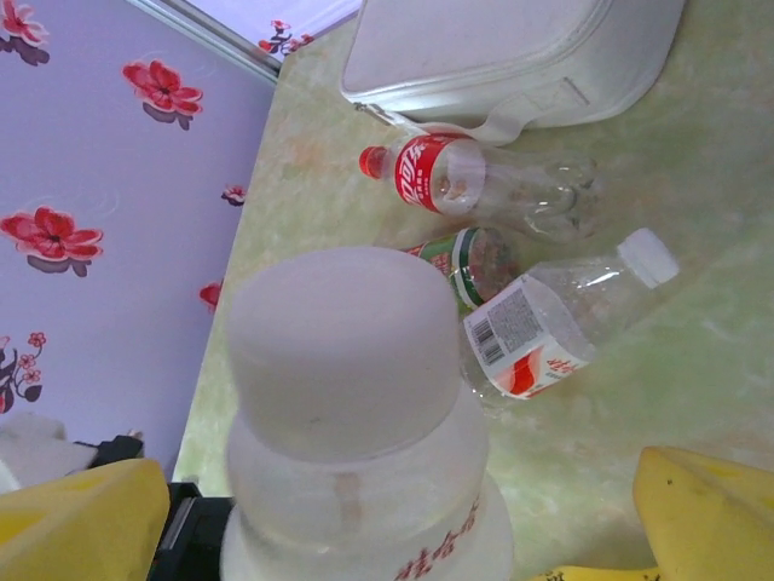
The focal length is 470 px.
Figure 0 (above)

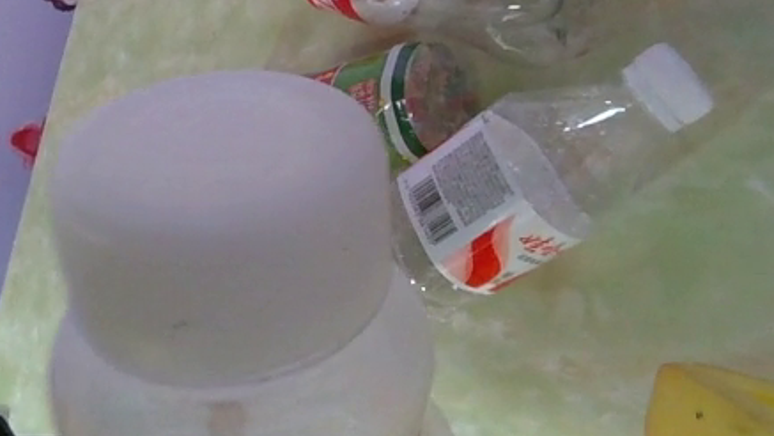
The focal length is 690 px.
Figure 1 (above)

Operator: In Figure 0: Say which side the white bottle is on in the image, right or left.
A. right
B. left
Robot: A
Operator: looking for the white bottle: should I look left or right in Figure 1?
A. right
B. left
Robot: A
